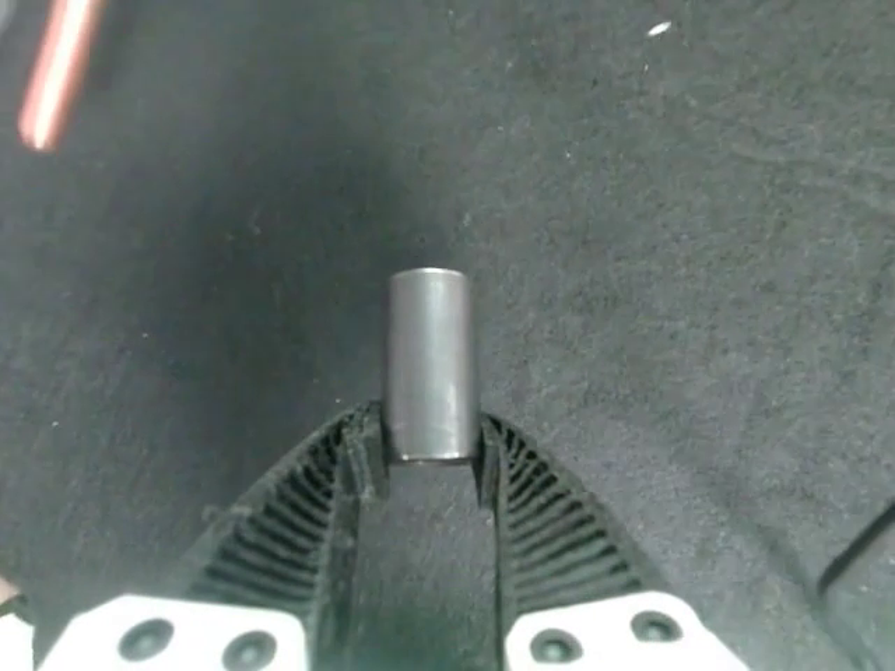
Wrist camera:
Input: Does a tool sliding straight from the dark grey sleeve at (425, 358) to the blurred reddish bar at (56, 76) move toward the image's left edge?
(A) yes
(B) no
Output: A
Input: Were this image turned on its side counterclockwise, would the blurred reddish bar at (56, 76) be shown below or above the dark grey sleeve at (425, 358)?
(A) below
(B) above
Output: A
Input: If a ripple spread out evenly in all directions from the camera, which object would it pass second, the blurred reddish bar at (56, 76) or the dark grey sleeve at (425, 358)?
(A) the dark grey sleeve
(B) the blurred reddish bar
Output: B
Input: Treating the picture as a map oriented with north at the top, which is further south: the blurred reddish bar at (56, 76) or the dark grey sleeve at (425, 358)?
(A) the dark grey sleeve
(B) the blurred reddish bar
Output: A
